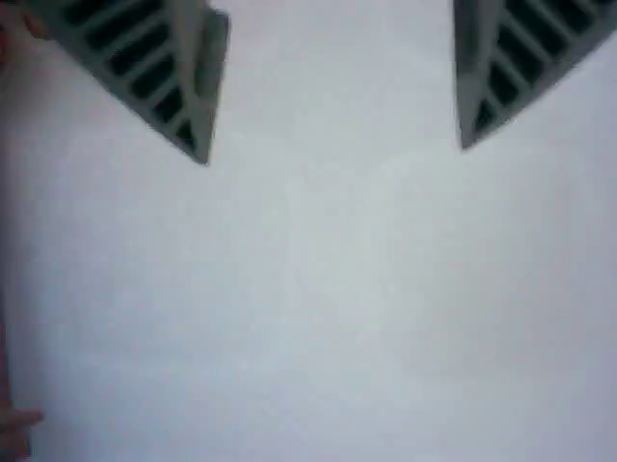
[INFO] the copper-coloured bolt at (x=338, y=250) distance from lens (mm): No copper-coloured bolt in view.
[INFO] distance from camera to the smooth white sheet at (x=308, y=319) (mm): 208
